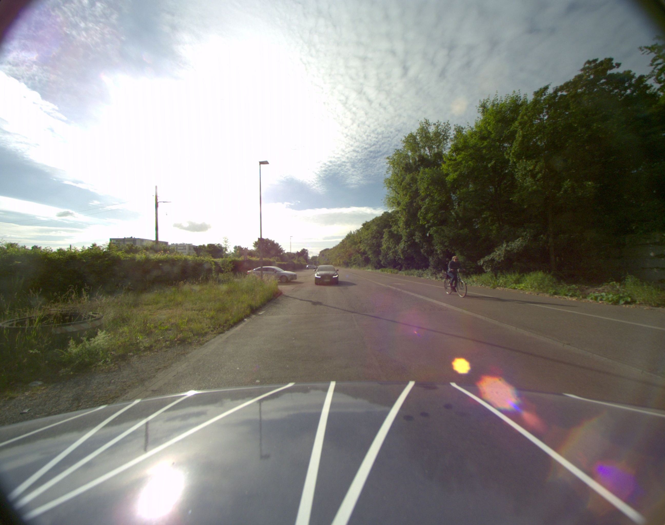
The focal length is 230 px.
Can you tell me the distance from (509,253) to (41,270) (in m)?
21.4

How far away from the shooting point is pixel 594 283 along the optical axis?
761cm

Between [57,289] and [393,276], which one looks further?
[393,276]

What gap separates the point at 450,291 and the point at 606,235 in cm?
965

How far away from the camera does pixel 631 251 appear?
11864 millimetres

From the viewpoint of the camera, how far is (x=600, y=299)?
634 centimetres

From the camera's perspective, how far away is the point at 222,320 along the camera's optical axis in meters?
6.55

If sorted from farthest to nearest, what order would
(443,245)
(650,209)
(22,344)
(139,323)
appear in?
(443,245) > (650,209) > (139,323) > (22,344)

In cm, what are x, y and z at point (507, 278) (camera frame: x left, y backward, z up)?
(-844, -1136, -65)

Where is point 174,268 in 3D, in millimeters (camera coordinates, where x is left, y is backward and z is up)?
(9838, -14440, -189)

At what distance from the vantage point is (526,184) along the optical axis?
12.9 metres

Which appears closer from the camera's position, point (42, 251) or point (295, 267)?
point (42, 251)

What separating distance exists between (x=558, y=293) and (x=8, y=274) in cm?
1701

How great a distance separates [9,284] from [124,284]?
3855 millimetres

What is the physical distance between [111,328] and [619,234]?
70.2ft

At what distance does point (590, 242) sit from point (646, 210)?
257 cm

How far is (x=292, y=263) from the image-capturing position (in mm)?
56094

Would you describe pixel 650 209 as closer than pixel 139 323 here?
No

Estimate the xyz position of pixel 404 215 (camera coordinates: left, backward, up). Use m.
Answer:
(-6.86, -22.67, 4.79)

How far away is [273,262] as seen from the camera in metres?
39.3

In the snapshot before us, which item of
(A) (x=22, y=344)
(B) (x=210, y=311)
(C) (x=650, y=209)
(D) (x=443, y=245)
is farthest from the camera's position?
(D) (x=443, y=245)

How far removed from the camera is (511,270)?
38.4 feet

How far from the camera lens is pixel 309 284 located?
18.9m
